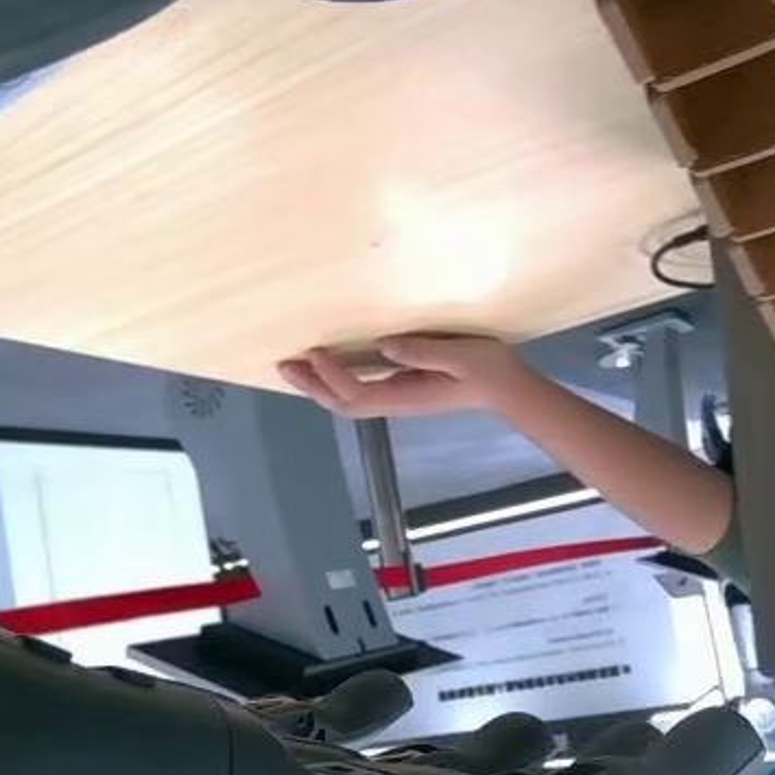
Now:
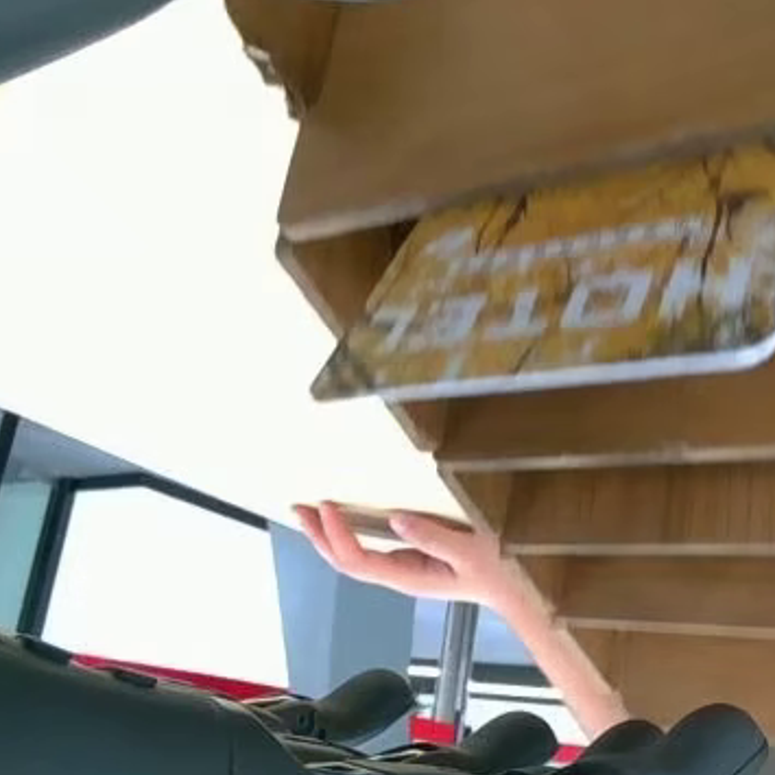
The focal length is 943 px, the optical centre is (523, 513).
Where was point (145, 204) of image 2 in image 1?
[204, 50]
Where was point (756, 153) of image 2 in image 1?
out of view
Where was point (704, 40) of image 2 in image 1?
out of view
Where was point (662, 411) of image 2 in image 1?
out of view
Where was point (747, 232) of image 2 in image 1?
out of view
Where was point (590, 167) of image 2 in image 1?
out of view
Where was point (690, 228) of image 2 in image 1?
out of view
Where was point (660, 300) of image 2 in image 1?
out of view
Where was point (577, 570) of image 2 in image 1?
out of view
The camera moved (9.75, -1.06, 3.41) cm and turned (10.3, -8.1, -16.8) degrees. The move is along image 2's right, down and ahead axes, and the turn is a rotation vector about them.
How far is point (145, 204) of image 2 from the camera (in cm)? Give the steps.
Same point in image 1: (204, 50)
Lens distortion: small
Corrected for the turn = (204, 50) rotated by (-10.3, 8.1, 16.8) degrees = (470, 207)
Parallax in x = 470 - 145 = 325 px
Pixels from centre = 470 - 523 = -53 px
Depth = (focal length * move right - pixels from centre * move ahead) / parallax = (943 * 9.75 - (-53) * 3.41) / 325 = (9194.25 - (-180.73)) / 325 = 9374.98 / 325 = 28.8 cm
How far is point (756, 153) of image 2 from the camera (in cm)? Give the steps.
Same point in image 1: out of view, so can't triangulate
Depth by eye ~ 10.3 cm
